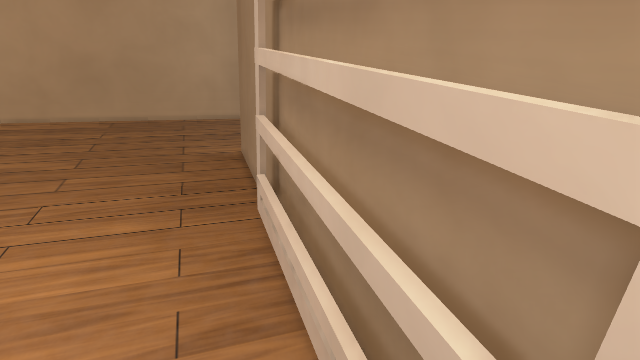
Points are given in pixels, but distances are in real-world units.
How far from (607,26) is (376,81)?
177mm

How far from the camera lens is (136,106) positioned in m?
2.582

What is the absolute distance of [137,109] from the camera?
8.501ft

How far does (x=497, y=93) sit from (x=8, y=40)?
2.988m

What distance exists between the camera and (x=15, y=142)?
78.22 inches

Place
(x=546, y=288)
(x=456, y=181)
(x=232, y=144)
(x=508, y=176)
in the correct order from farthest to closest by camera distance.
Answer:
(x=232, y=144)
(x=456, y=181)
(x=508, y=176)
(x=546, y=288)

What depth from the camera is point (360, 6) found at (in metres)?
0.523

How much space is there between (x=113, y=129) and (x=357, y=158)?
2313 millimetres

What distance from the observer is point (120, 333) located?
0.772m

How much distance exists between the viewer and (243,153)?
196.3cm

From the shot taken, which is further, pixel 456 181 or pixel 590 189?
pixel 456 181

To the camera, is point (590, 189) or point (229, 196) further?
point (229, 196)

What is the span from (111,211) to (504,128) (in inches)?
55.09

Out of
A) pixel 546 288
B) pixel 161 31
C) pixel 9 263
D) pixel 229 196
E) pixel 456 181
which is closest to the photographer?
pixel 546 288

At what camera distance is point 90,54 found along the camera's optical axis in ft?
7.794

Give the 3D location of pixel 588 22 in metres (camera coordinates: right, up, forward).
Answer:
(0.175, 0.103, 0.229)

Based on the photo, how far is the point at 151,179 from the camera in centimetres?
158.8

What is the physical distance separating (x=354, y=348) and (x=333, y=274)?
23.6cm

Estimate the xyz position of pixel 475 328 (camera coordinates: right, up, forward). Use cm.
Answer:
(15.4, -14.7, 34.8)

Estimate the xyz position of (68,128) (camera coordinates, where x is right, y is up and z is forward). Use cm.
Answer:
(-166.3, 34.1, 231.9)

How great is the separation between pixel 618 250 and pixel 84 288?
3.509ft

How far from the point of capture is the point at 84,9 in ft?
7.474

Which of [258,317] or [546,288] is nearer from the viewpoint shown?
[546,288]
